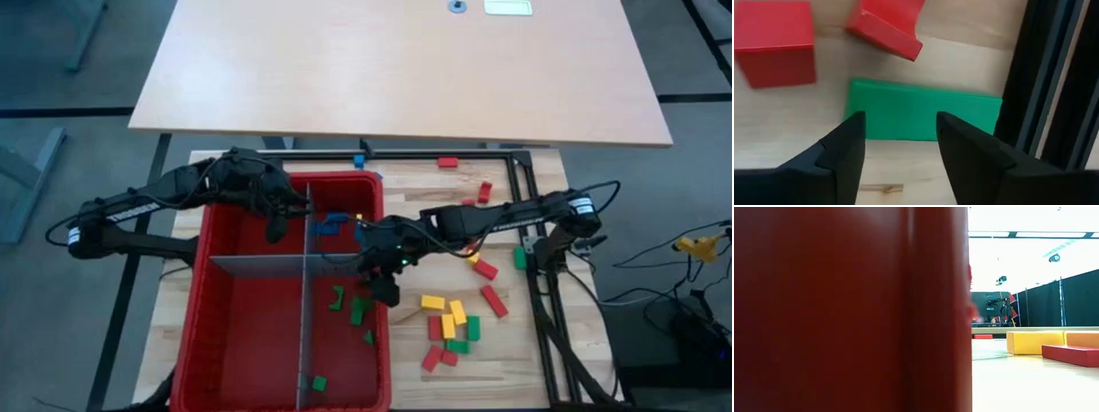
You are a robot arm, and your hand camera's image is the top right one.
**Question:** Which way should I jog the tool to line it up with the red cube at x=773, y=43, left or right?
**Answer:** left

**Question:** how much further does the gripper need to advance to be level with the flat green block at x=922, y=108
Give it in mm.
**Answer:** about 27 mm

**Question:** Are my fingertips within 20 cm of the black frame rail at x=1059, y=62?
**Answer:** yes

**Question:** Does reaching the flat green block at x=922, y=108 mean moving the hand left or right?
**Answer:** right

